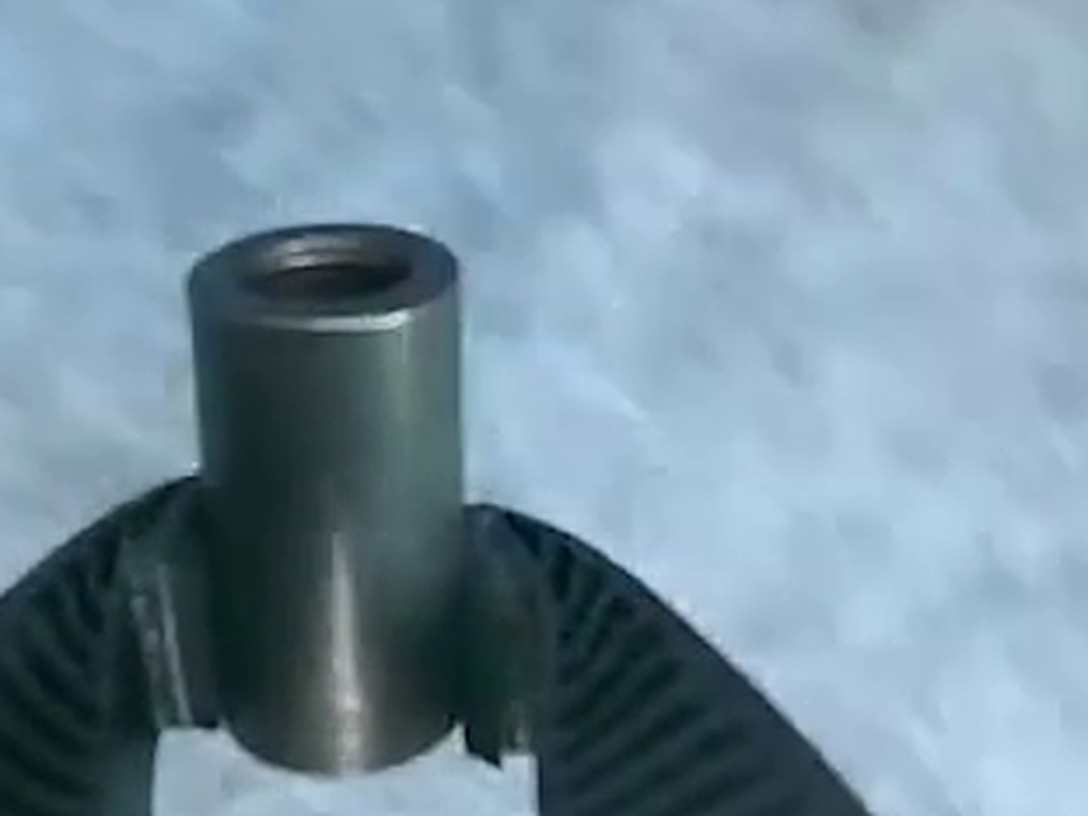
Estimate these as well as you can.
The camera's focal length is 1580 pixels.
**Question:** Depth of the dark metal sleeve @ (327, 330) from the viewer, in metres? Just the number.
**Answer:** 0.104

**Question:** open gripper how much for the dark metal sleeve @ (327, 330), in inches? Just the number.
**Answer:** 0.7

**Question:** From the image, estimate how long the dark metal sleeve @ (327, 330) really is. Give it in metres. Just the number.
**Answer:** 0.039

